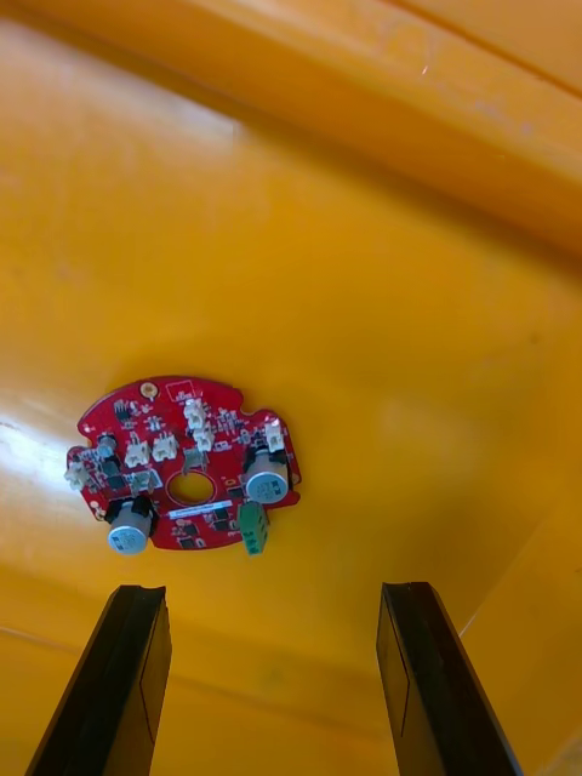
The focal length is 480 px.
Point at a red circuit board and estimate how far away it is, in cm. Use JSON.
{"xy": [148, 410], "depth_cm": 17.9}
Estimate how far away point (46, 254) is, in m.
0.174
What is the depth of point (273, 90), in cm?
12.9
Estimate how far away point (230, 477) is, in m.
0.196
